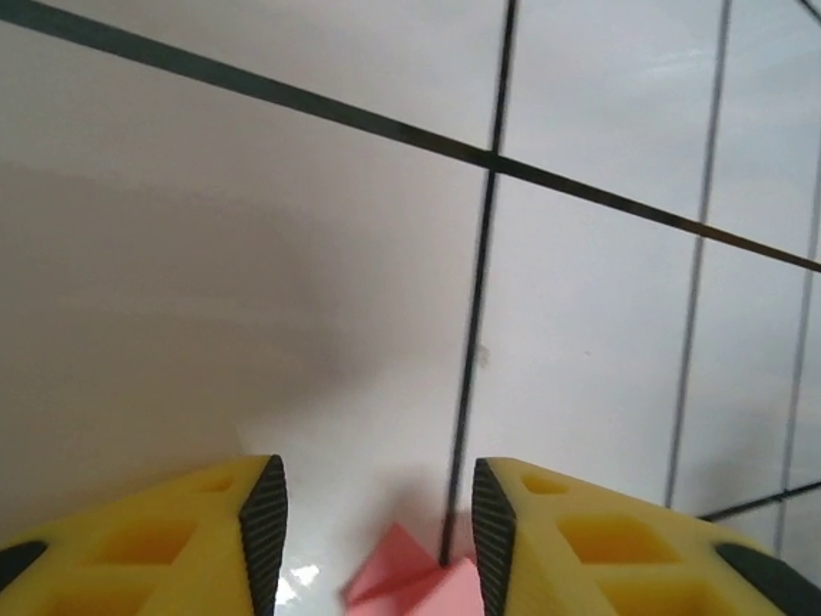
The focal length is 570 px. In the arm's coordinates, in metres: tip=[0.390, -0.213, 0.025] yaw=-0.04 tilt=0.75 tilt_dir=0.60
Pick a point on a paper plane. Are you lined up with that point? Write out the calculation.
Paper plane: pixel (409, 580)
Spot straight below the gripper: (326, 452)
Offset right in the image ≈ 0.020 m
Offset up in the image ≈ -0.033 m
Image right, in the arm's axes = (cos(yaw), sin(yaw)) = (cos(-0.04), sin(-0.04)) = (0.999, -0.040)
Image up, in the arm's axes = (-sin(yaw), cos(yaw)) = (0.040, 0.999)
Move = offset right × image right + offset up × image up = 0.020 × (0.999, -0.040) + (-0.033) × (0.040, 0.999) = (0.019, -0.034) m
Goal = tip + move = (0.390, -0.213) + (0.019, -0.034) = (0.409, -0.247) m
Length of the move = √(0.019² + (-0.034)²) = 0.039 m
Lined up (within 0.02 m)? 0.039 ≥ 0.02, so no
